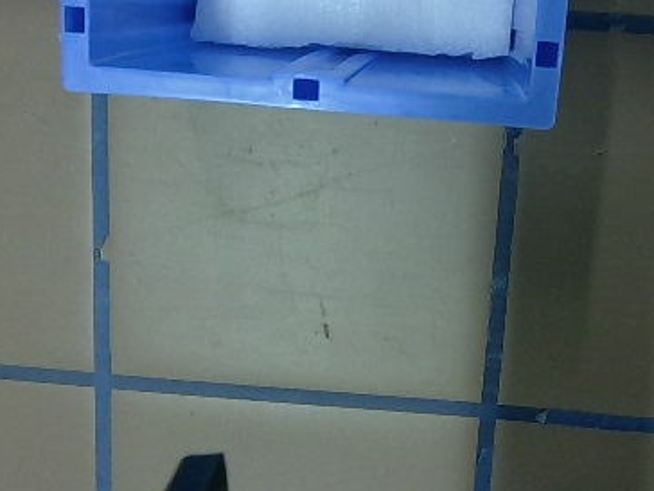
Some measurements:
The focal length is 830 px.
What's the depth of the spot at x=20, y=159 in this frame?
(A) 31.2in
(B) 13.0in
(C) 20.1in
C
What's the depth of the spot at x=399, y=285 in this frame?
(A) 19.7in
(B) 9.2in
A
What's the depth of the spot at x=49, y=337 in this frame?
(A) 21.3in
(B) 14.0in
A
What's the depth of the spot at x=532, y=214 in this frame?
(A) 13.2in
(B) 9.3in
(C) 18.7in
C
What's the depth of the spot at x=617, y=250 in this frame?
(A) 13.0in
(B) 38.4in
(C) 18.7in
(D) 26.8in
C
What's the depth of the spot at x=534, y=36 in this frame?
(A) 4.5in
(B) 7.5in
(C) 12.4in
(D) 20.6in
C
